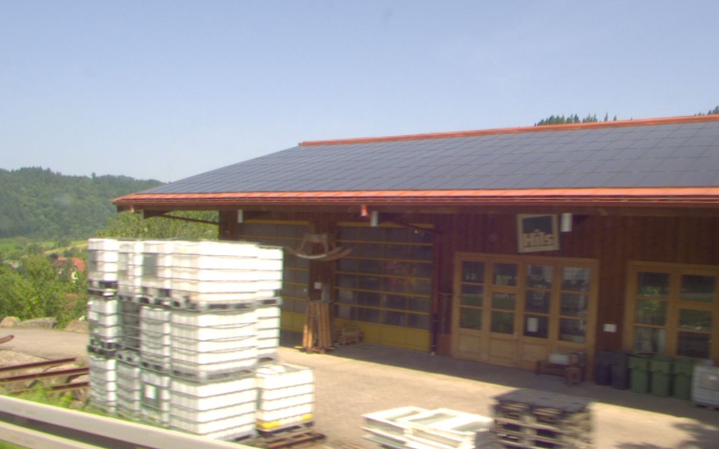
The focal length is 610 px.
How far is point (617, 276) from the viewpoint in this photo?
17.3 meters

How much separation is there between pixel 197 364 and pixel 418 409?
6.13 meters

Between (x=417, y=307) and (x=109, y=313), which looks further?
(x=417, y=307)

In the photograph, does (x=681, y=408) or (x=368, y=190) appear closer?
(x=681, y=408)

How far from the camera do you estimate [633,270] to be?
17.0 metres

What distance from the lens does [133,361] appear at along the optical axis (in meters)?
13.0

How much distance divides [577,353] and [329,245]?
10.9 meters

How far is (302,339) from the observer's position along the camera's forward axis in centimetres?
2439

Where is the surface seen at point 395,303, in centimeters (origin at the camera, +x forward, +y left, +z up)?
(2622, -154, -325)

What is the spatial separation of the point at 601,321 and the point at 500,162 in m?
6.04

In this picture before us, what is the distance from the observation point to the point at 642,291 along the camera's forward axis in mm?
16955

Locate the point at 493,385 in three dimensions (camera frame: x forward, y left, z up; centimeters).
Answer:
(1697, -383, -443)

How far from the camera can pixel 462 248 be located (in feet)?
68.5

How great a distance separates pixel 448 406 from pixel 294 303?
1274 centimetres

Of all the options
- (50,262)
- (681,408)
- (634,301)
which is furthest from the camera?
(50,262)

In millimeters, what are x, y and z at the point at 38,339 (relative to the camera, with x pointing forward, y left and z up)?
(24351, 11850, -4208)

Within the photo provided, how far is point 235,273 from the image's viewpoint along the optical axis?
36.1ft

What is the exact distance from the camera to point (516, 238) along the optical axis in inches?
770

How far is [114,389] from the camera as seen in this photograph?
1286 centimetres

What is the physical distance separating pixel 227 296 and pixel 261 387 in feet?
6.10

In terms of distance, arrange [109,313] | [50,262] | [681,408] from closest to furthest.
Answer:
[109,313] → [681,408] → [50,262]

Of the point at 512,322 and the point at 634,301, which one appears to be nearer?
the point at 634,301

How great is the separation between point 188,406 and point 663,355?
12.8 m
